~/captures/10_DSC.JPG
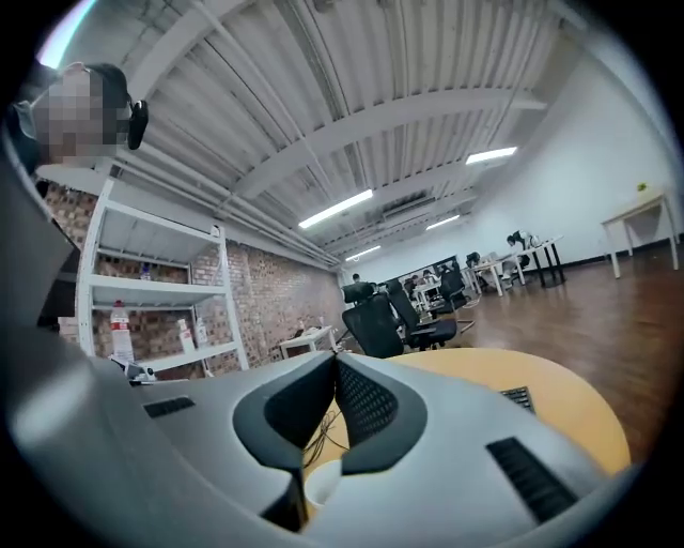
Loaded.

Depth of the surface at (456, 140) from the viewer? 1.89 m.
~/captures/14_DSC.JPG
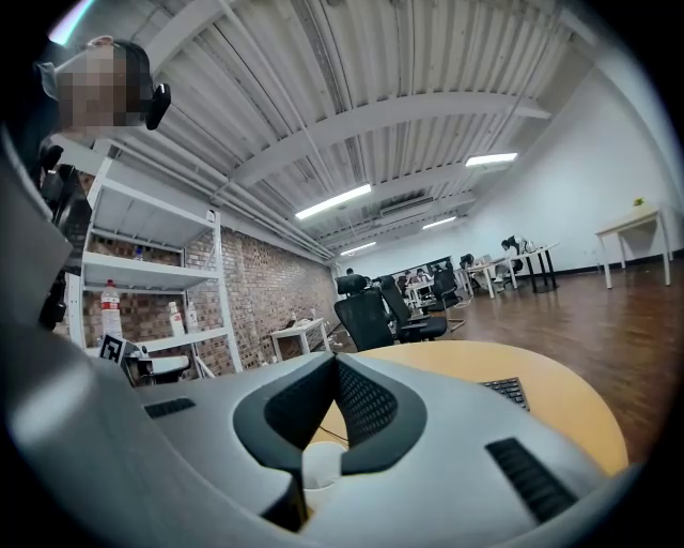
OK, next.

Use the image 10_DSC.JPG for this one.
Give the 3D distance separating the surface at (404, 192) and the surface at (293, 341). 3.20 m.
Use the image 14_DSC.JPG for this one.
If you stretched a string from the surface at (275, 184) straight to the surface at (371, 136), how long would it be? 1.57 m.
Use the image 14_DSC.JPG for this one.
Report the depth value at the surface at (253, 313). 2.02 m.
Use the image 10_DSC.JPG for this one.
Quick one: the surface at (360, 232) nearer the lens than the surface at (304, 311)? No.
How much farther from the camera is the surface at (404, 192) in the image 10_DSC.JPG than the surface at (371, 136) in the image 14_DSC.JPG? 0.98 m.
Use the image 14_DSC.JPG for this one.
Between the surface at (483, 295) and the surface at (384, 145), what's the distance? 3.85 m.
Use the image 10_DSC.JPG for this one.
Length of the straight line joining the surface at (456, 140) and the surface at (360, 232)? 2.95 m.
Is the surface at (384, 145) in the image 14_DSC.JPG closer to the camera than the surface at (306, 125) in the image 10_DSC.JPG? No.
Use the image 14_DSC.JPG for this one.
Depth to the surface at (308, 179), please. 2.31 m.
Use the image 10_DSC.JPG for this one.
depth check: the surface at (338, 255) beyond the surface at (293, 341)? Yes.
